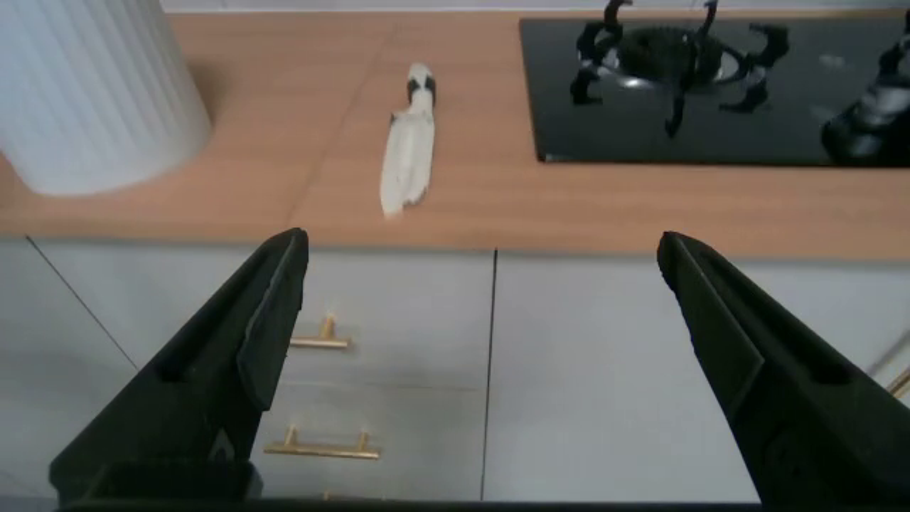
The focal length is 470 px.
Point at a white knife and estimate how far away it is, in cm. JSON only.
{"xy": [413, 130], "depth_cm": 39.8}
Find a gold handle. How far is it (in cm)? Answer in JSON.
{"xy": [289, 448], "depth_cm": 67.6}
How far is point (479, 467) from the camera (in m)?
0.758
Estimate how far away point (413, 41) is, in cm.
58.0
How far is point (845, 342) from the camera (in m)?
0.437
